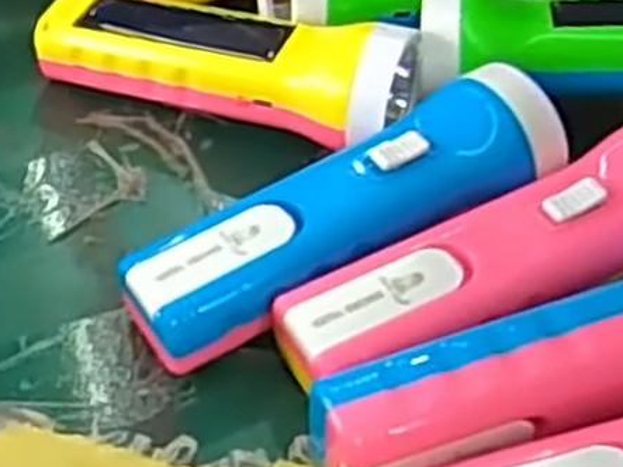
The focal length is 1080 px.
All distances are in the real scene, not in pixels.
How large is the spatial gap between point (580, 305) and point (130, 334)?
5.94 inches

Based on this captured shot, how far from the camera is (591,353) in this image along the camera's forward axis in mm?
329

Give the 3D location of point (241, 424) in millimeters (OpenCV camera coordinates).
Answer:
(-23, 62, 354)

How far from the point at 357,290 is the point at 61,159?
0.509 feet

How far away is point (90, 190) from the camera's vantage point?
16.95 inches

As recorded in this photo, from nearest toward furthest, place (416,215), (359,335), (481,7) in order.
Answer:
(359,335), (416,215), (481,7)

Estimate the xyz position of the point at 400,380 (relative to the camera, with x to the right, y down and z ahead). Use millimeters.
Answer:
(25, 43, 322)

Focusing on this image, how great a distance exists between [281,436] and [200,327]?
4.4 centimetres

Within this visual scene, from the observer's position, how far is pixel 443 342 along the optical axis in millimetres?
332

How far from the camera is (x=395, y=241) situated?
37.2 centimetres

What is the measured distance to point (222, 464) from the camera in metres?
0.341

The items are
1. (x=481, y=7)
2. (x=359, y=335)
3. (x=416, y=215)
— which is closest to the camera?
(x=359, y=335)

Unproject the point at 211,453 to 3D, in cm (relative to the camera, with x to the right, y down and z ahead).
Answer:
(-3.2, 7.0, 34.6)

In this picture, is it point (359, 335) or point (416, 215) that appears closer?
point (359, 335)

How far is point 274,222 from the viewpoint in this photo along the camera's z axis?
0.370 m

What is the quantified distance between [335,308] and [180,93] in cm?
14.2

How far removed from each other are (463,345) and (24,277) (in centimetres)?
16.9

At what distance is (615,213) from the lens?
1.217ft

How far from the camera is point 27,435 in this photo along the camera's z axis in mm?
346

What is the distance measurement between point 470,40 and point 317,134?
7.1cm

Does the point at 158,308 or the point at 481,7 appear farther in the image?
the point at 481,7

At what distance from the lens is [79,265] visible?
1.330 ft
